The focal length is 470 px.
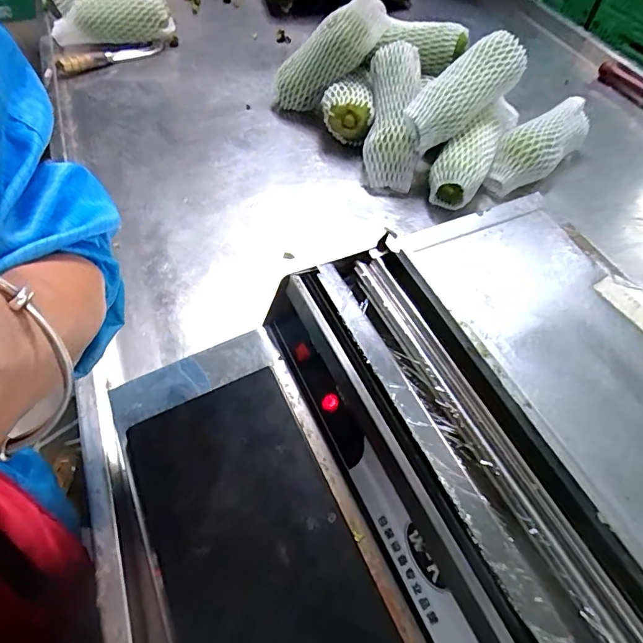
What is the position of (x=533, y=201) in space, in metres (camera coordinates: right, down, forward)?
(0.207, -0.118, 0.456)

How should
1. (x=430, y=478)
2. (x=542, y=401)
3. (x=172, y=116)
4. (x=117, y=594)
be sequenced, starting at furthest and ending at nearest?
(x=172, y=116), (x=117, y=594), (x=542, y=401), (x=430, y=478)

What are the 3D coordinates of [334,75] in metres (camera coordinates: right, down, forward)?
(0.022, -0.410, 0.779)

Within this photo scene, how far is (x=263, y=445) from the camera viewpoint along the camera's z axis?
0.353 meters

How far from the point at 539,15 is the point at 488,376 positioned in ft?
3.539

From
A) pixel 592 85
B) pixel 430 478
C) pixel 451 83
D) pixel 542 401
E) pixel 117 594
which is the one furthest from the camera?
pixel 592 85

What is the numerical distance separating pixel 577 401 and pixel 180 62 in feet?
3.251

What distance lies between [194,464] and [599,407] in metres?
0.293

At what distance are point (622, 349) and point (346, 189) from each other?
483mm

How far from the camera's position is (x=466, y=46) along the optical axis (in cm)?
74.5

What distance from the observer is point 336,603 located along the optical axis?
296mm

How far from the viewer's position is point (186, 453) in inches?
13.89

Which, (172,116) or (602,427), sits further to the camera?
(172,116)

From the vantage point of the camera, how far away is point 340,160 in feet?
2.538

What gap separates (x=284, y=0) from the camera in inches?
39.25

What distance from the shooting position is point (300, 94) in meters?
0.813

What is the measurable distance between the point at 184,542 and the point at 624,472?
0.963 ft

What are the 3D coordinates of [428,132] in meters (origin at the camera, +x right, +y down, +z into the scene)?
(0.158, -0.281, 0.691)

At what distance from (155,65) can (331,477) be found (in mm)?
941

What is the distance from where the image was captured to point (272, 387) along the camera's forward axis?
38.6 cm

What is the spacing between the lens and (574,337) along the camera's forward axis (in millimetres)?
359

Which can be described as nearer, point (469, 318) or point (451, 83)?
point (469, 318)

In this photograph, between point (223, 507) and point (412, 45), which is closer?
point (223, 507)
